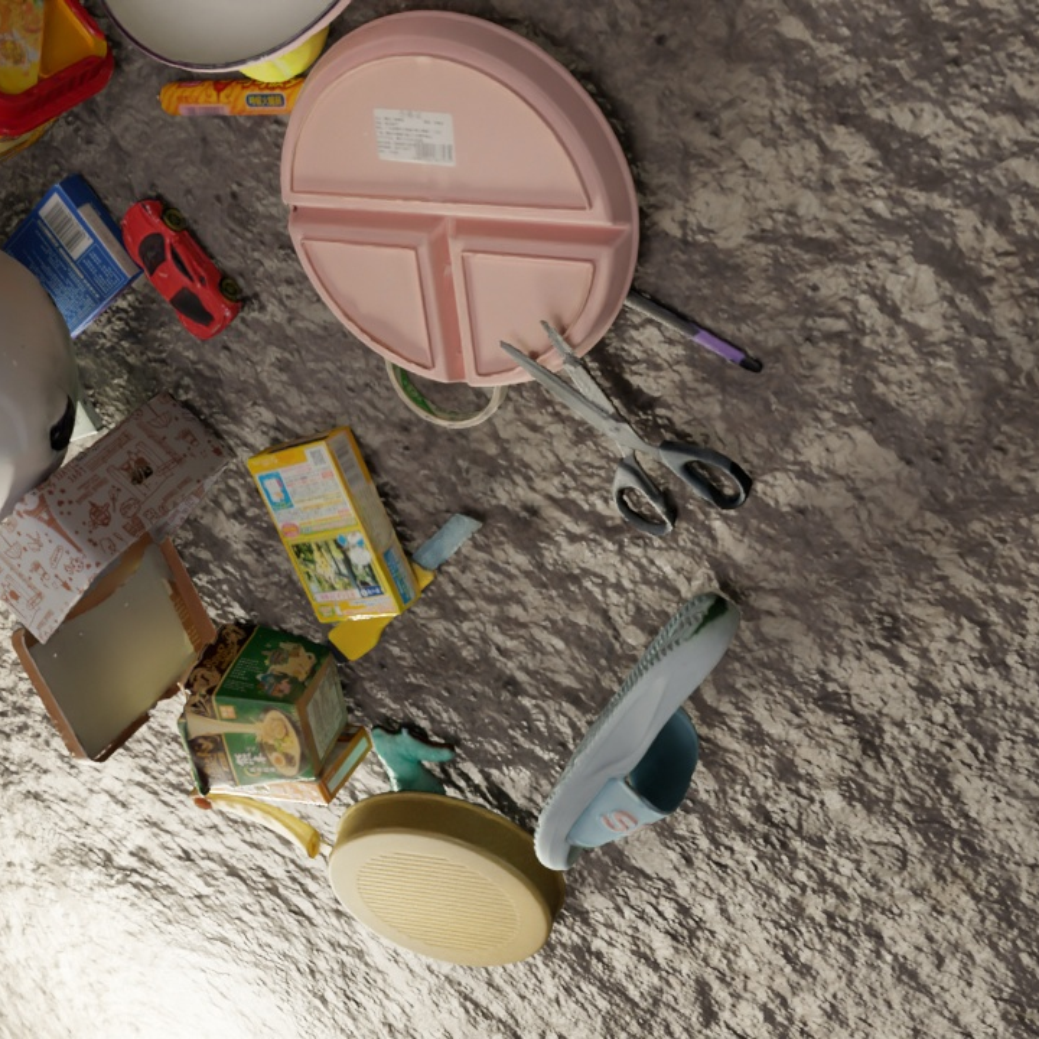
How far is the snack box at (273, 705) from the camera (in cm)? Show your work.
Edge pixels: (178, 721), (348, 721)
Physical span across the line of sight ≈ 14.0 cm
Apparent span = 348 − 178 = 170 px
Focal length ≈ 1320 px
Distance = focal length × physical span ÷ apparent span = 1320 × 14.0 ÷ 170 = 108.7 cm
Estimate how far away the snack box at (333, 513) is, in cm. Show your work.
Edge pixels: (295, 442), (373, 617)
Physical span across the line of sight ≈ 14.0 cm
Apparent span = √((373 − 295)² + (617 − 442)²) = 192 px
Distance = focal length × physical span ÷ apparent span = 1320 × 14.0 ÷ 192 = 96.2 cm
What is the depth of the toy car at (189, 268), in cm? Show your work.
Edge pixels: (131, 205), (228, 326)
Physical span across the line of sight ≈ 10.9 cm
Apparent span = √((228 − 131)² + (326 − 205)²) = 155 px
Distance = focal length × physical span ÷ apparent span = 1320 × 10.9 ÷ 155 = 92.8 cm
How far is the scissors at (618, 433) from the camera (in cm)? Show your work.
Edge pixels: (500, 341), (729, 510)
Physical span across the line of sight ≈ 16.8 cm
Apparent span = √((729 − 500)² + (510 − 341)²) = 285 px
Distance = focal length × physical span ÷ apparent span = 1320 × 16.8 ÷ 285 = 77.8 cm
